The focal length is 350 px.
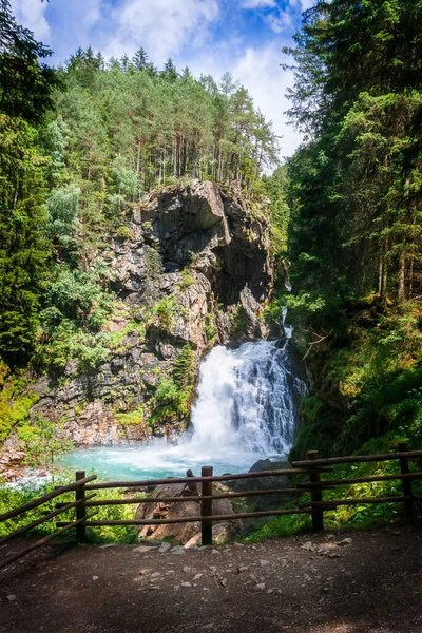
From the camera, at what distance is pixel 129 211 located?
3017cm

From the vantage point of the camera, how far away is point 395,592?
12.0 feet

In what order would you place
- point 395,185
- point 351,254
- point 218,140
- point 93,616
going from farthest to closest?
point 218,140 > point 351,254 > point 395,185 > point 93,616

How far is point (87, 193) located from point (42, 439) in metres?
18.9

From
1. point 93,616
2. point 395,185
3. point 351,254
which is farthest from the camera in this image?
point 351,254

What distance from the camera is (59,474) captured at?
54.7 feet

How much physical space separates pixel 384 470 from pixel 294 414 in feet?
55.3

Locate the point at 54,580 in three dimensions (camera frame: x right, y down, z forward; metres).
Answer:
(-2.07, 3.50, 4.66)

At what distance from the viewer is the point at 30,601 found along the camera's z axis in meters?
4.23

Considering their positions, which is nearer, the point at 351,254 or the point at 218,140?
the point at 351,254

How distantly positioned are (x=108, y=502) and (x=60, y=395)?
19.0 meters

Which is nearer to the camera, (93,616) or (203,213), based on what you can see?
(93,616)

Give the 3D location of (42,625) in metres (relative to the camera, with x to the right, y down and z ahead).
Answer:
(-1.80, 3.31, 3.77)

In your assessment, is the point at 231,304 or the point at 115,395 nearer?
the point at 115,395

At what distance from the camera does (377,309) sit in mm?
12766

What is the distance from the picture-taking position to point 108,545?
18.7 ft

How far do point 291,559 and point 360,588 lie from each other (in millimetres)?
1096

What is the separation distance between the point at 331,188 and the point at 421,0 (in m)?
7.26

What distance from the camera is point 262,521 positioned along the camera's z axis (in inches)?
453

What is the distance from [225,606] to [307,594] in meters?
0.92

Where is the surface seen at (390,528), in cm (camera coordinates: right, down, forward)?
(266, 313, 521)

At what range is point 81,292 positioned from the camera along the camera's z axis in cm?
2444

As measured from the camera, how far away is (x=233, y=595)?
404 centimetres
